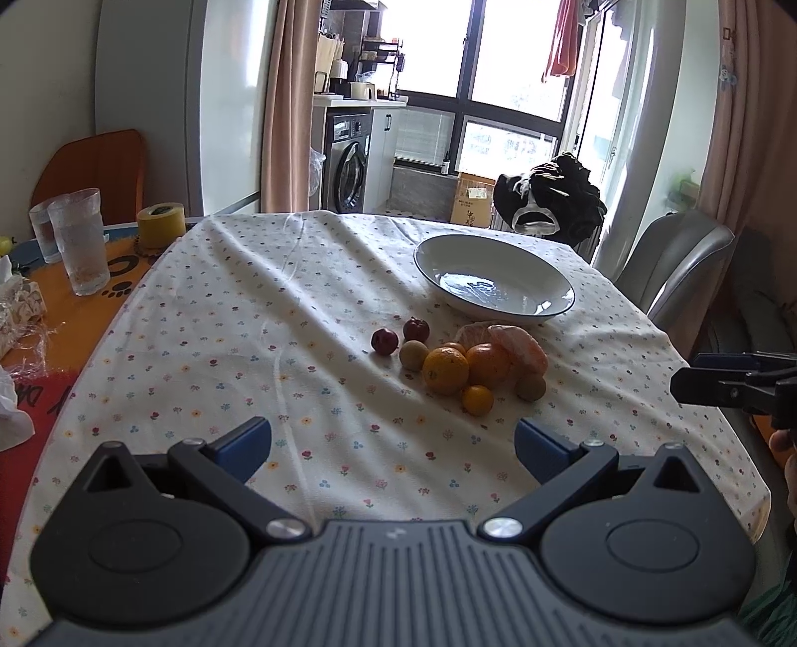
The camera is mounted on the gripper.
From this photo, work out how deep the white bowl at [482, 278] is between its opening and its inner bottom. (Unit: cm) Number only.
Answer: 3.3
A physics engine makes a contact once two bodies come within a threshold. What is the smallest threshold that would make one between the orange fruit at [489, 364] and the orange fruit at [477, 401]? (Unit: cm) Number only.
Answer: 1.4
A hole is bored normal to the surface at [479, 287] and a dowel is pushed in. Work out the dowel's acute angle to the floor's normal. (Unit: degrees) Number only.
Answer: 1
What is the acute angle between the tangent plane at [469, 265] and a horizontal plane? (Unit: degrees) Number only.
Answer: 24
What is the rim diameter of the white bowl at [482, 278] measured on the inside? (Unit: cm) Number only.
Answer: 19.4
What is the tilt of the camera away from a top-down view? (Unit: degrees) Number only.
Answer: 55
